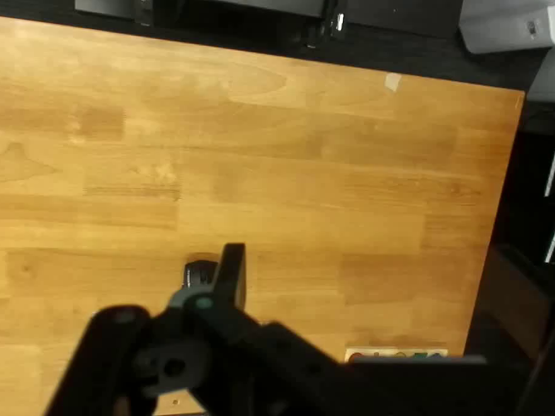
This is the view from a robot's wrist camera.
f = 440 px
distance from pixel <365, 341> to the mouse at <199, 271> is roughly 13.6 inches
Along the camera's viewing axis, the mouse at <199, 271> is 26.9 inches out.
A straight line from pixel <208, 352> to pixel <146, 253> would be 23.4 inches long.
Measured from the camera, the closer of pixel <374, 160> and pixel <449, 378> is pixel <449, 378>.
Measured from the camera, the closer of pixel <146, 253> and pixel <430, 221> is pixel <146, 253>.
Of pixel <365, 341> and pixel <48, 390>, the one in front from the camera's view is pixel <48, 390>.
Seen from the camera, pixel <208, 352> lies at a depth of 4.3 inches.
